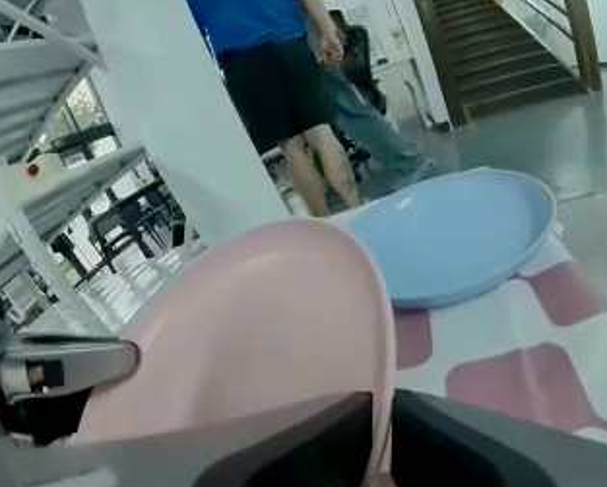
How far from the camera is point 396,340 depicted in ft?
0.73

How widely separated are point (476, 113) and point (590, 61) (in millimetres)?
1178

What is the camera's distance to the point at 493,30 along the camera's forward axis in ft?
8.01

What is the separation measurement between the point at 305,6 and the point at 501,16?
3.31 metres

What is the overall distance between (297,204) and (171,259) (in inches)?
52.95

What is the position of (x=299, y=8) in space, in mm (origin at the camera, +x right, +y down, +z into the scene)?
(-67, -931, 1008)

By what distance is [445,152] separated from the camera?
1.80m

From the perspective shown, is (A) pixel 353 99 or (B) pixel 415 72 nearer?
(A) pixel 353 99

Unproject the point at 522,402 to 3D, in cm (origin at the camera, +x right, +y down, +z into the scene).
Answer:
(12.1, 9.5, 12.3)

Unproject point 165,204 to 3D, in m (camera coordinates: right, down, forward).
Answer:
(-1.794, -0.492, 3.800)

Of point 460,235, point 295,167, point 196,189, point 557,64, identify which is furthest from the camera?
point 557,64

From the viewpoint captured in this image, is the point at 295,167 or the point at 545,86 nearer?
the point at 295,167

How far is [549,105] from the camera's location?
1670 mm

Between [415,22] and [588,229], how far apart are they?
7.366 ft

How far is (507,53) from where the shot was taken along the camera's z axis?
2215 mm

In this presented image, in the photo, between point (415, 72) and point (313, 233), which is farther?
point (415, 72)

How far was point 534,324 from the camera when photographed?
0.16 meters

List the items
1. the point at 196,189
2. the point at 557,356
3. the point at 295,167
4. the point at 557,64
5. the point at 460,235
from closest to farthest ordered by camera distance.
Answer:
the point at 557,356
the point at 460,235
the point at 196,189
the point at 295,167
the point at 557,64

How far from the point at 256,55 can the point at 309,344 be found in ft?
3.95

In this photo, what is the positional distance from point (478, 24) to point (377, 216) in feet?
12.89

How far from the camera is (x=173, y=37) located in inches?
31.69

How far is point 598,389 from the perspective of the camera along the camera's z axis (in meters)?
0.10

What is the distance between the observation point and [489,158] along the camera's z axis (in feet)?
4.60
